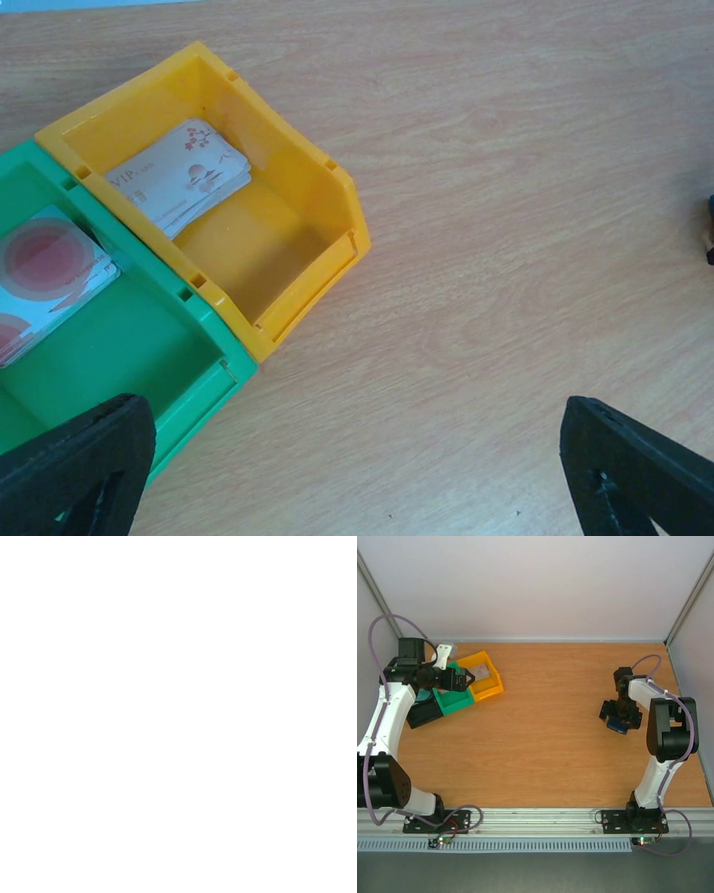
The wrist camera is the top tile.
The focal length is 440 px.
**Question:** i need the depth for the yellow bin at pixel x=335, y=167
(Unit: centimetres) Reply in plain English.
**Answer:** The z-distance from the camera to the yellow bin at pixel x=335, y=167 is 28.6 centimetres.

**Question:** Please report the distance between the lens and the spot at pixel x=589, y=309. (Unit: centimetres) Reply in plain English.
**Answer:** The z-distance from the camera to the spot at pixel x=589, y=309 is 40.3 centimetres.

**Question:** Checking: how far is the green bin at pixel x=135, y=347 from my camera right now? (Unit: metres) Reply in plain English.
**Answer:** From the lens, the green bin at pixel x=135, y=347 is about 0.291 metres away.

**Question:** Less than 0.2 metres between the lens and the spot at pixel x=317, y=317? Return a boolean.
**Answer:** false

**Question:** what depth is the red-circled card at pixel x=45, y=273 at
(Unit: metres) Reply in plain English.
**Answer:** From the lens, the red-circled card at pixel x=45, y=273 is about 0.263 metres away.

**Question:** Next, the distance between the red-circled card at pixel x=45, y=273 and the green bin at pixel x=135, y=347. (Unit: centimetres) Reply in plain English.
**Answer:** The direct distance between the red-circled card at pixel x=45, y=273 and the green bin at pixel x=135, y=347 works out to 7.1 centimetres.

